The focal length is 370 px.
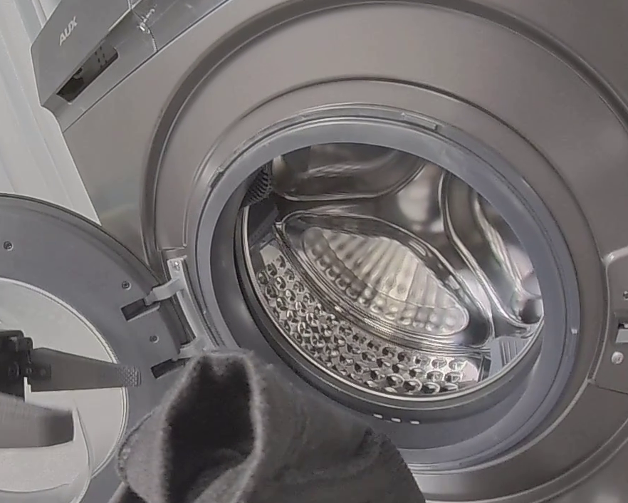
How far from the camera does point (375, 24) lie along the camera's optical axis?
20.2 centimetres

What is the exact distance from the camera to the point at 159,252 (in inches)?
15.20

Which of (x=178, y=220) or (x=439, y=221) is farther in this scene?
(x=439, y=221)

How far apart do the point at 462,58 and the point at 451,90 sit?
0.063ft

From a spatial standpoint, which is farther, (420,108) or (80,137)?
(80,137)

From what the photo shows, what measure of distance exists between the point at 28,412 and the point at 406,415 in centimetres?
38.6

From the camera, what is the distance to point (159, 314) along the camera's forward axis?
358mm

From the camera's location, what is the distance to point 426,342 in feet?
2.053

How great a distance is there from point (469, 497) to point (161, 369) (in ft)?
1.101

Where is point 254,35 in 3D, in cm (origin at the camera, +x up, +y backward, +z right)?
(14.6, -23.1, -3.1)

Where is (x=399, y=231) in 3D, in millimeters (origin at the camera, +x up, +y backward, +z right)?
(29, -567, 126)

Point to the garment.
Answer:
[281, 488]

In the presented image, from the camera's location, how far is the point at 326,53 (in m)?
0.223

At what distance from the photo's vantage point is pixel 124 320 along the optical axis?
1.124 feet

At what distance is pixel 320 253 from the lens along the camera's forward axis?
637 mm

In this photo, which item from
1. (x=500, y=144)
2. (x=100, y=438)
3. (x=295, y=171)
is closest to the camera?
(x=500, y=144)

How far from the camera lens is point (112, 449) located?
1.165 ft

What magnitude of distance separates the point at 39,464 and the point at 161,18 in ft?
1.680
